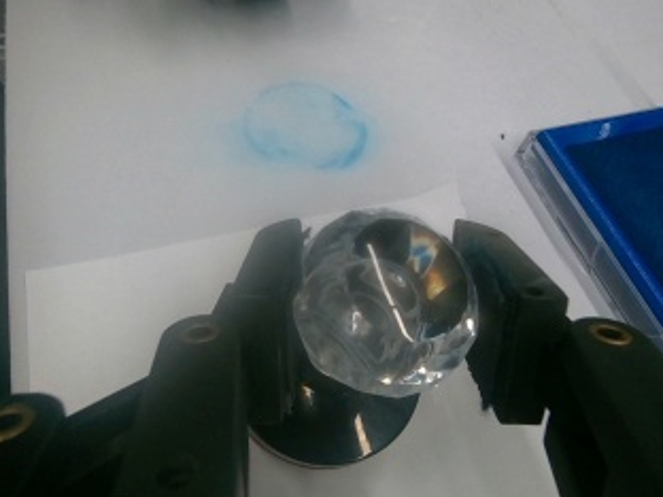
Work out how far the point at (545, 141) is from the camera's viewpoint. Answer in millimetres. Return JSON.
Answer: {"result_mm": 175}
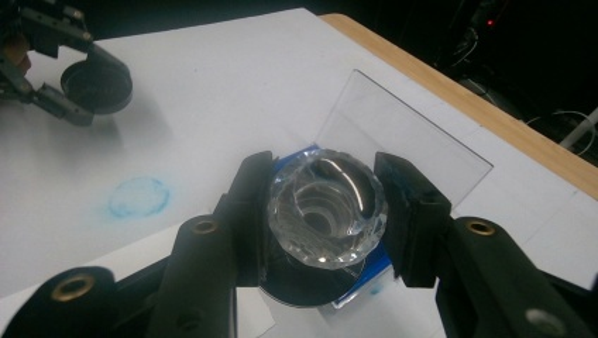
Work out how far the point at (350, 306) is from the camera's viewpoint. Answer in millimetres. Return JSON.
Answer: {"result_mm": 221}
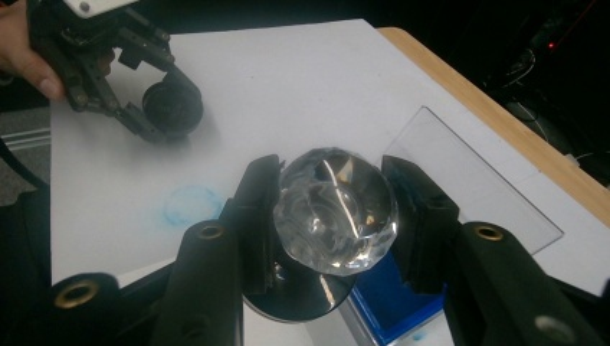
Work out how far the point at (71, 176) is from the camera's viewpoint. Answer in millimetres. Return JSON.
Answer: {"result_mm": 276}
